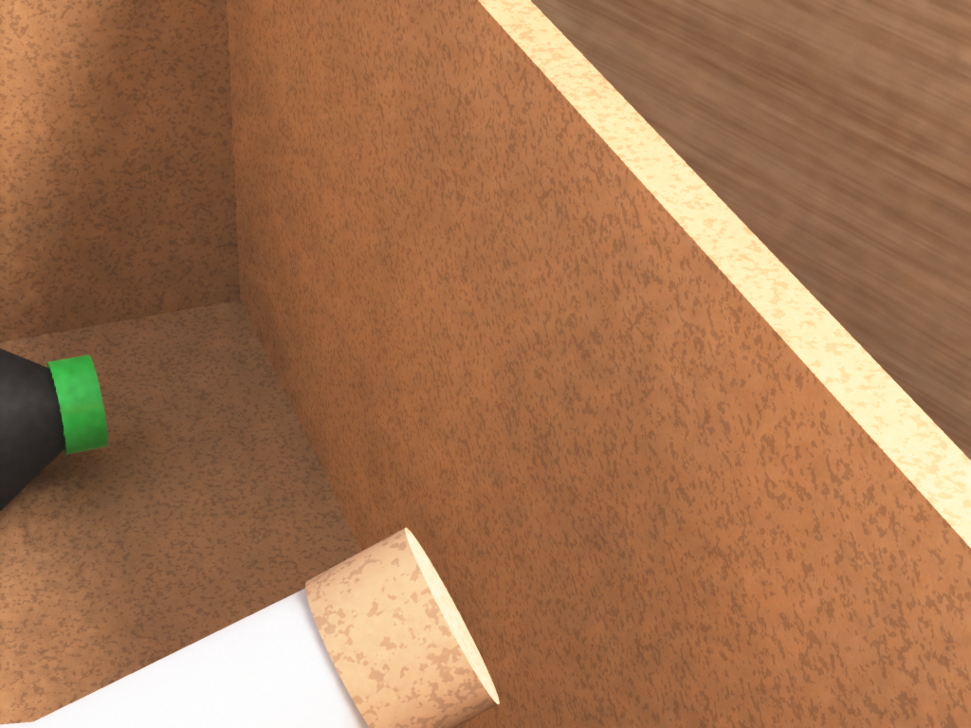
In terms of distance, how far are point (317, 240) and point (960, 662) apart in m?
0.309

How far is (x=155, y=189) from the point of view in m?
0.577

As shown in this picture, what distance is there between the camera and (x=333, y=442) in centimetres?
52.2

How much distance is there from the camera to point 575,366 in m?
0.321

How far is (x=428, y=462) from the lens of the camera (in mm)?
427

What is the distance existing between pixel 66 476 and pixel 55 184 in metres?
0.103

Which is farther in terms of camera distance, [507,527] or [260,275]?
[260,275]

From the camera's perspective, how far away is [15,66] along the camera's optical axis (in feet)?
1.741

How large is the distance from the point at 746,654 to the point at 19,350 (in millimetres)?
381

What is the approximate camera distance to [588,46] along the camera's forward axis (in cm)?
60.9

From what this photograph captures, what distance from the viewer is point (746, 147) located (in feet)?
1.858

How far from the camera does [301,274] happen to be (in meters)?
0.520

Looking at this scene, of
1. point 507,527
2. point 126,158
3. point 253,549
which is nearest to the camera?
point 507,527

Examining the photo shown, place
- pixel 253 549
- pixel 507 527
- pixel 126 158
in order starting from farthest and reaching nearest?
pixel 126 158, pixel 253 549, pixel 507 527

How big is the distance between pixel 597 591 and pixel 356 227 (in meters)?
0.156

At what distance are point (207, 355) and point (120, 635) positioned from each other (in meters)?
0.138

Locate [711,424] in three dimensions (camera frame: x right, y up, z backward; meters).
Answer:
(0.038, -0.010, -0.270)

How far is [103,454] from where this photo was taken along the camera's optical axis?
543mm

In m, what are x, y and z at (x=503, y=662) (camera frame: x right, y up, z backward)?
(0.005, -0.073, -0.399)

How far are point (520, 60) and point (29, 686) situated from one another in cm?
24.9

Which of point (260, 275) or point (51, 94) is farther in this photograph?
point (260, 275)

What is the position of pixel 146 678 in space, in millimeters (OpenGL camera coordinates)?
(-50, -46, -240)
